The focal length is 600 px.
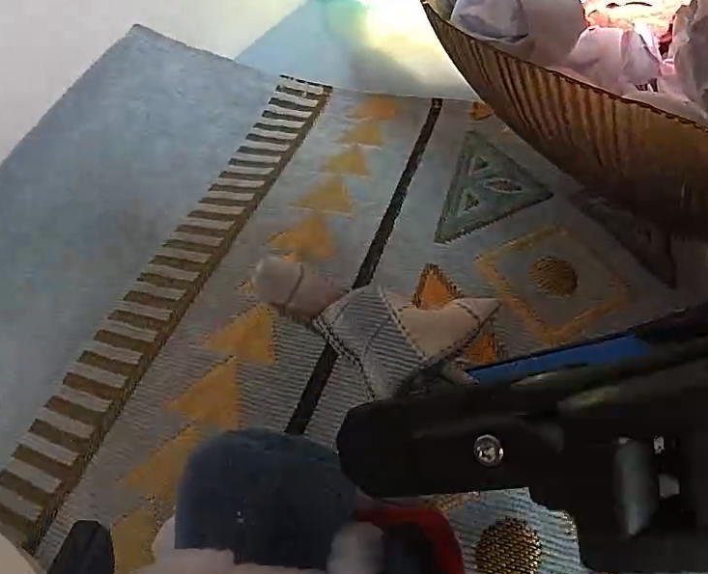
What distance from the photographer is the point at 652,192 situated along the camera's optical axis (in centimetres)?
15.4

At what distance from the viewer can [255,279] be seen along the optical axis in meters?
0.20

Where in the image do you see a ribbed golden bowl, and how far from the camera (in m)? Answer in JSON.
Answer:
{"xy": [635, 144], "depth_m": 0.144}

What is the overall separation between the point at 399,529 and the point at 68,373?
0.437ft

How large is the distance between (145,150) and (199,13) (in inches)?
5.88

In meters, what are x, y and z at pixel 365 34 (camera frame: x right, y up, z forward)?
(0.015, 0.183, 0.404)

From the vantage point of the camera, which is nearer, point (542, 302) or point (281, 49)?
point (542, 302)

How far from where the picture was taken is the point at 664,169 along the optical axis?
143 mm

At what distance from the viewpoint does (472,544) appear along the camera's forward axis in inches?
5.09

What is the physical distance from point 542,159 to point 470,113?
0.172ft

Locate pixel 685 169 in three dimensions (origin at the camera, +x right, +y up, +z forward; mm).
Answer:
(88, 34, 138)

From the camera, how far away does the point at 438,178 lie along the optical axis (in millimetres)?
244

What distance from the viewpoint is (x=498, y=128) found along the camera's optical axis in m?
0.27

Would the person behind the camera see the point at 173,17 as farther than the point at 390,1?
No

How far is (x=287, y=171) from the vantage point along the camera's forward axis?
26.3 centimetres

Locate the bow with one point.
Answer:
(383, 326)

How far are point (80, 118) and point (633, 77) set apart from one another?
0.806 feet

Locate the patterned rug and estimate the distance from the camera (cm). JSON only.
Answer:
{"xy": [94, 151], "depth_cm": 25.3}

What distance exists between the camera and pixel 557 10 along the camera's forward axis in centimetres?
17.1

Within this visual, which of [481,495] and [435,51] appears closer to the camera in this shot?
[481,495]
